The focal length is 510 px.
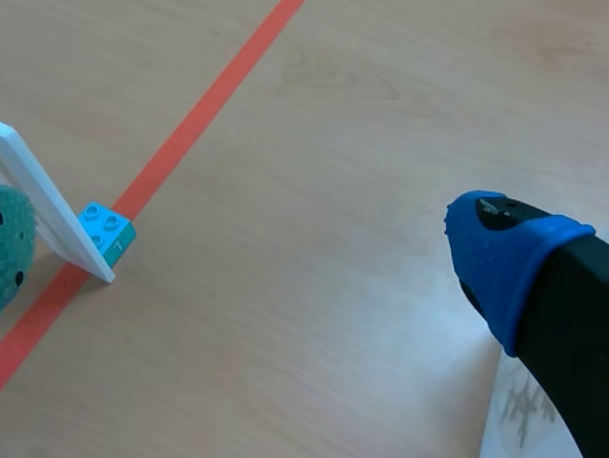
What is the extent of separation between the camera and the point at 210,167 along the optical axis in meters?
0.37

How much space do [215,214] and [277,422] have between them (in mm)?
143

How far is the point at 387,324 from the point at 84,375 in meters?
0.19

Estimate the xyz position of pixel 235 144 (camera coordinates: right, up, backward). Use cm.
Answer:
(-5.3, 6.5, -38.4)

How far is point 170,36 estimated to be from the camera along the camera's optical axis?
1.436 feet

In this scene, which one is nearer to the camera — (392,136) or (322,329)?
(322,329)

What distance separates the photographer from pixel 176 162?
0.38m

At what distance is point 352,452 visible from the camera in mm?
289

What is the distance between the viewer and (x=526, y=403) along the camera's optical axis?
237 mm

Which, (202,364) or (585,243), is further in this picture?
(202,364)

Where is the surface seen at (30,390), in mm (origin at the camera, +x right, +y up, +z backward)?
(-162, -95, -298)

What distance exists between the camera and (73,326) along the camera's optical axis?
0.32 meters

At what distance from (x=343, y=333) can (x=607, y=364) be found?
24.9 centimetres

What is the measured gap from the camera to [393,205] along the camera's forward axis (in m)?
0.36

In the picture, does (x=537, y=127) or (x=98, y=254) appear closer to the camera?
(x=98, y=254)

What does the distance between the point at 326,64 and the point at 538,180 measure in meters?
0.19

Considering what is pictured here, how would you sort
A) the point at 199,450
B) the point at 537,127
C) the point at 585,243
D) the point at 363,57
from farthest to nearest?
1. the point at 363,57
2. the point at 537,127
3. the point at 199,450
4. the point at 585,243

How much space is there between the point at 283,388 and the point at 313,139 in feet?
0.61

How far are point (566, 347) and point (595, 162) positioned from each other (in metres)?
0.35

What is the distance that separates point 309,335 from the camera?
0.32 m

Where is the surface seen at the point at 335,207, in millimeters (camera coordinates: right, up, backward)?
(22, 15, -360)

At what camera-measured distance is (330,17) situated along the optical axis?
0.45m

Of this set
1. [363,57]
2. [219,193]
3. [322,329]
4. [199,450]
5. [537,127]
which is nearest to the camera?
[199,450]
